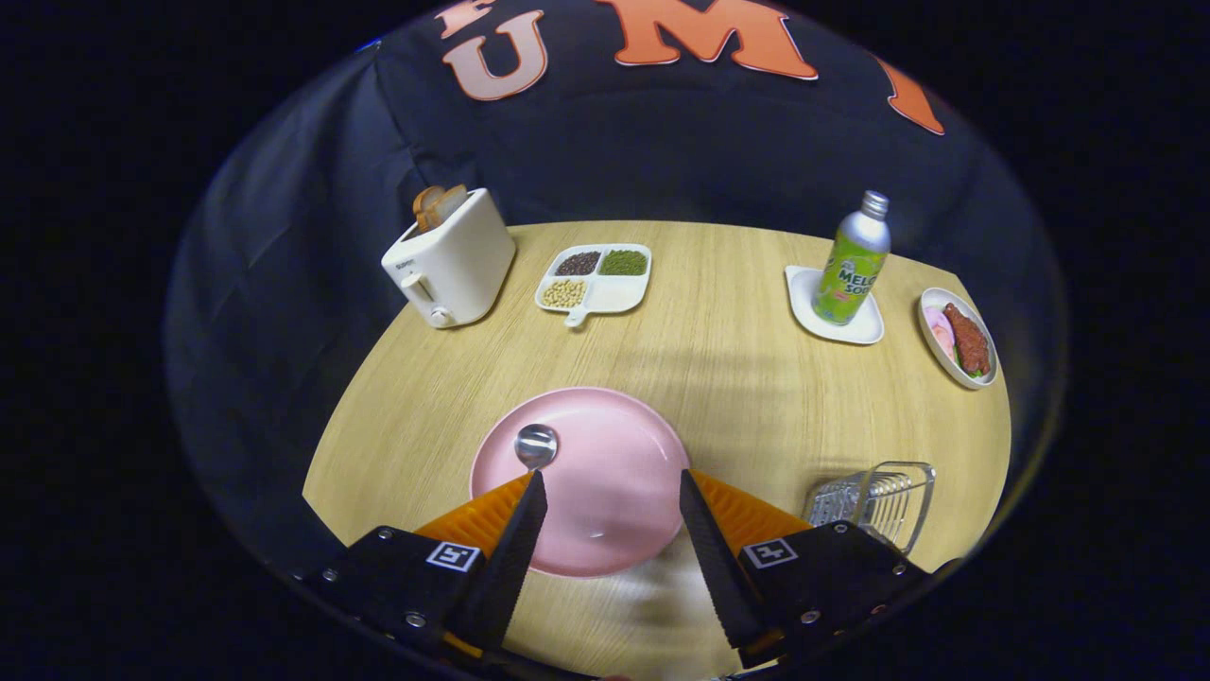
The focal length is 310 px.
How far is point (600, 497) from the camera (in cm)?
25.2
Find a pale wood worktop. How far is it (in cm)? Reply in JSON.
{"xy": [718, 350], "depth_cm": 33.5}
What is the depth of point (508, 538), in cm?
8.2
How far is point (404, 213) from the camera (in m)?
0.661
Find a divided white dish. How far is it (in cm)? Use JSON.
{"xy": [596, 277], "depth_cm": 43.5}
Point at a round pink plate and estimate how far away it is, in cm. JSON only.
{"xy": [605, 492], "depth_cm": 25.5}
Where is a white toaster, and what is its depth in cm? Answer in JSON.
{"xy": [452, 260], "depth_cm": 34.8}
